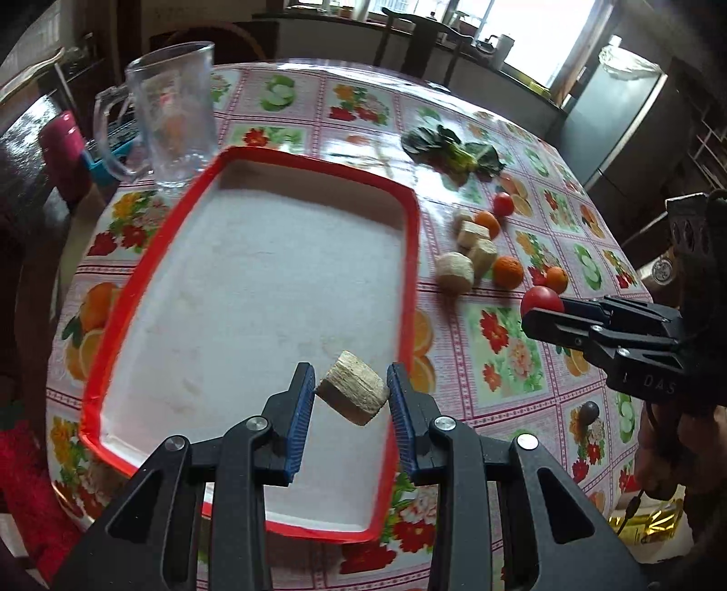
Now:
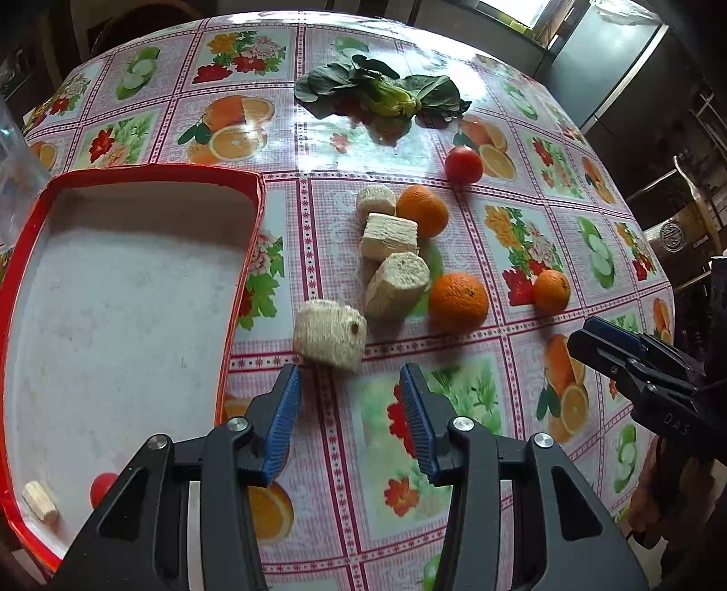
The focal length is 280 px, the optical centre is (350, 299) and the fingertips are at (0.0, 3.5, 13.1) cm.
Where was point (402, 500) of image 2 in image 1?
[492, 380]
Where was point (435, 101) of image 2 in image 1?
[484, 162]
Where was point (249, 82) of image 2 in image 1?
[370, 129]
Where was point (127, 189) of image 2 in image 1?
[300, 175]
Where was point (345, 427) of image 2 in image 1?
[461, 326]
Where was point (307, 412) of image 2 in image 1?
[441, 314]
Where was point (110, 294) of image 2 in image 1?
[297, 235]
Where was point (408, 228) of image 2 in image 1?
[484, 230]
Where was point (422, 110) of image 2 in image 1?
[477, 168]
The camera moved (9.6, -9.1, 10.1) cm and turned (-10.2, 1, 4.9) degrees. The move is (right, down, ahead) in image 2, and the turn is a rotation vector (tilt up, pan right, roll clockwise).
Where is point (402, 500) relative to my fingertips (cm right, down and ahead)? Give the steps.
Match in image 1: (492, 380)
Lens distortion: too large to triangulate
Depth ≈ 12.5 cm
Right of the camera ≈ 2.9 cm
Down from the camera ≈ 11.3 cm
From the fingertips = (right, down, depth) - fingertips = (2.9, 11.3, 12.5) - (0.0, 3.5, 13.1) = (2.9, 7.8, -0.6) cm
Is that point where the fingertips would close? no
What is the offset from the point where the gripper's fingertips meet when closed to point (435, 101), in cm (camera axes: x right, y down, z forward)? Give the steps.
Match in image 1: (484, 162)
Lens distortion: too large to triangulate
Depth ≈ 22.5 cm
Right of the camera ≈ 8.7 cm
Down from the camera ≈ -20.3 cm
From the fingertips = (right, down, depth) - fingertips = (8.7, -20.3, 22.5) - (0.0, 3.5, 13.1) = (8.7, -23.8, 9.4) cm
Is that point where the fingertips would close? no
